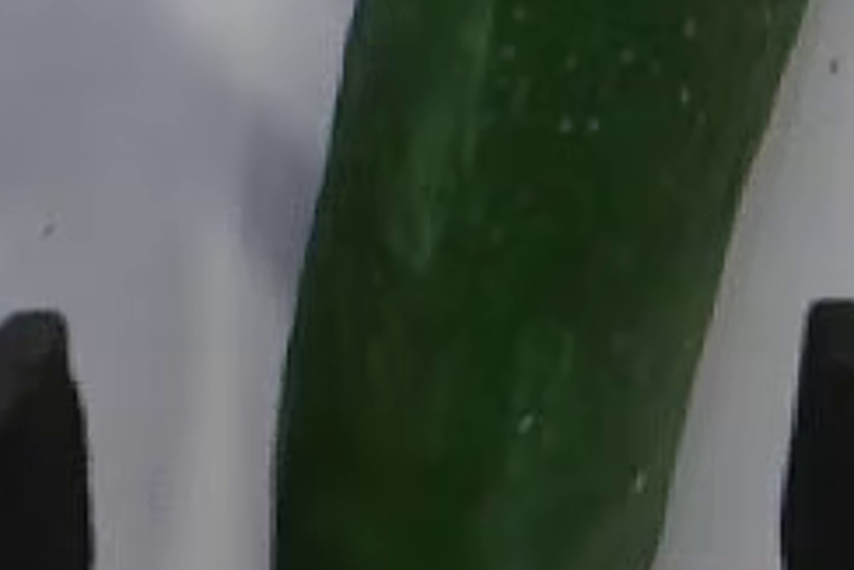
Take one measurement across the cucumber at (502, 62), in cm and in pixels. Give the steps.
True size ≈ 4.3 cm
Edges: (354, 17), (759, 140)
Size in the image = √((759 − 354)² + (140 − 17)²) = 423 px
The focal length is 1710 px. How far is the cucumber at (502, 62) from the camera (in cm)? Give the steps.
Depth = focal length × true size / size in the image = 1710 × 4.3 / 423 = 17.4 cm
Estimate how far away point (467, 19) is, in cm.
16.7
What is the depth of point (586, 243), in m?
0.169
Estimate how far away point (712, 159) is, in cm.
17.2
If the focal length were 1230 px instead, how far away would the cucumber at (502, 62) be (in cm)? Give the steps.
Depth = focal length × true size / size in the image = 1230 × 4.3 / 423 = 12.5 cm
